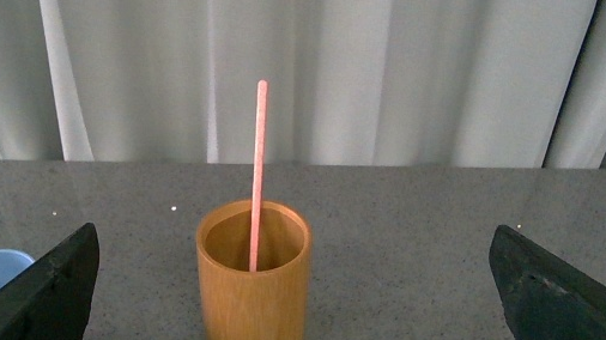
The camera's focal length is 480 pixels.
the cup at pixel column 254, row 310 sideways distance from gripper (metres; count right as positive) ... -0.003
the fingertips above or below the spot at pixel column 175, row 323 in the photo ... above
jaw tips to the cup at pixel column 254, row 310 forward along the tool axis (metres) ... 0.139
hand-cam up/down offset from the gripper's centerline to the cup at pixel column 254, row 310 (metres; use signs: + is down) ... +0.193
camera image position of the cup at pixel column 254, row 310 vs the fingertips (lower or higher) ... lower
